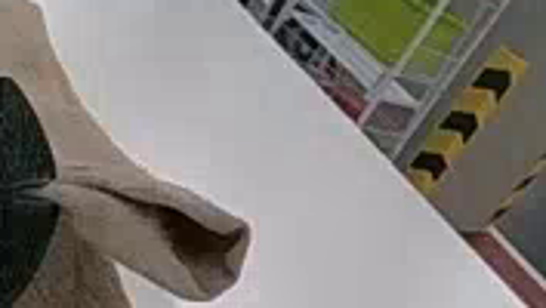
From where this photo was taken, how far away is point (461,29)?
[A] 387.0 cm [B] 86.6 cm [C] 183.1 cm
[C]
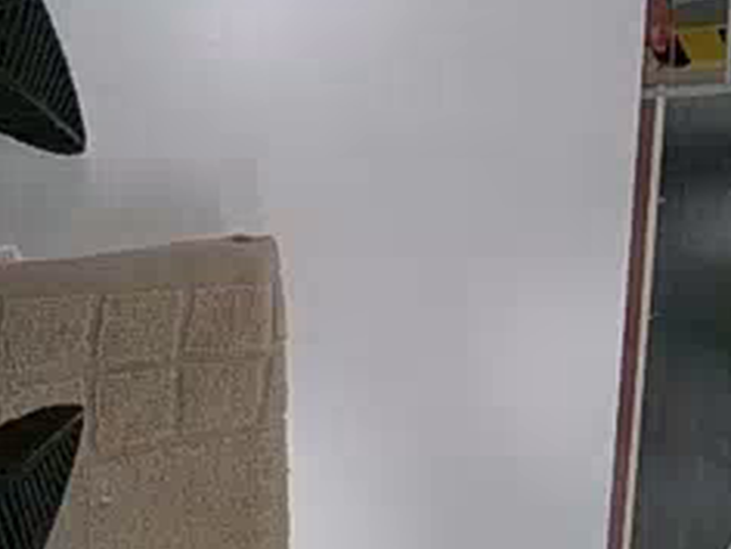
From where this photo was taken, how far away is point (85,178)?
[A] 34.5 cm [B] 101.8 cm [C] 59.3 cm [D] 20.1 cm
[D]
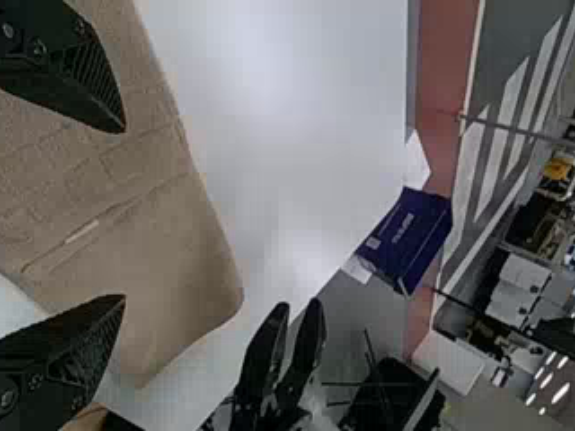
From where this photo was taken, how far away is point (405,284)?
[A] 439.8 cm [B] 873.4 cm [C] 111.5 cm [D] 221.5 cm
[D]
